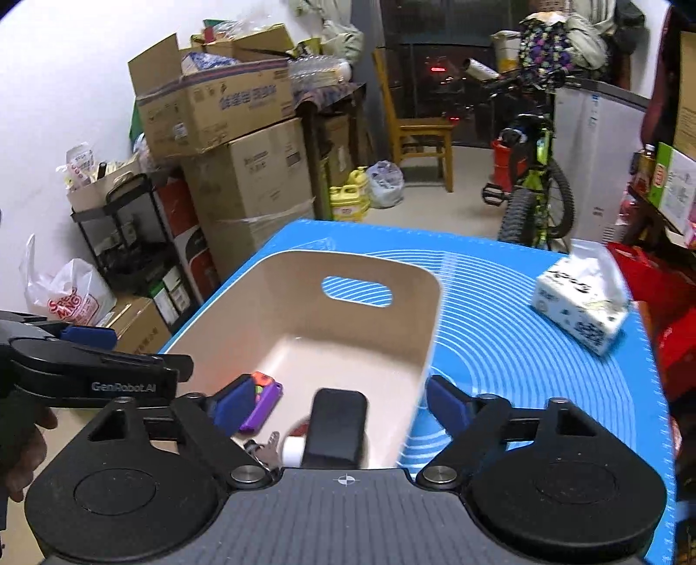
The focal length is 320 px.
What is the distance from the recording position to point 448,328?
0.397 meters

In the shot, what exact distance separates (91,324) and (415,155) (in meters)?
1.876

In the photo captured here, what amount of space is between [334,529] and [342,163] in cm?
168.8

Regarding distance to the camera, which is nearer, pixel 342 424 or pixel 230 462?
pixel 230 462

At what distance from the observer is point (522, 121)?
63.0 centimetres

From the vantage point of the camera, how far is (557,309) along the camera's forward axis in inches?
14.20

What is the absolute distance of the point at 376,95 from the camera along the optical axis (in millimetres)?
1825

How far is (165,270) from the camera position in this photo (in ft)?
3.381

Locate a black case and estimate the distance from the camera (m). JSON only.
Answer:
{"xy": [339, 428], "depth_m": 0.248}

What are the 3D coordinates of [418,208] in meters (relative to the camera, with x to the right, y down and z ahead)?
(0.402, -0.547, 1.736)

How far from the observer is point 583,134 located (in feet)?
3.206

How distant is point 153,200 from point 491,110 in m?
2.832

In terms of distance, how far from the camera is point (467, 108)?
7.989ft

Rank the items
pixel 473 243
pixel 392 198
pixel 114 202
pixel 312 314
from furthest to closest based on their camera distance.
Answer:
pixel 392 198 > pixel 114 202 > pixel 473 243 > pixel 312 314

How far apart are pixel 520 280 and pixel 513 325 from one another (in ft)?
0.346

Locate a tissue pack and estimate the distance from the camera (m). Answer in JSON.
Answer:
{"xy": [581, 315], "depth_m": 0.327}

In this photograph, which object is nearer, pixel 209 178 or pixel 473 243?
pixel 473 243

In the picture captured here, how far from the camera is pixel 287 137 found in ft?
3.337

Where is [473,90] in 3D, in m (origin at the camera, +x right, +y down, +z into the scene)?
(1.145, -1.947, 2.294)
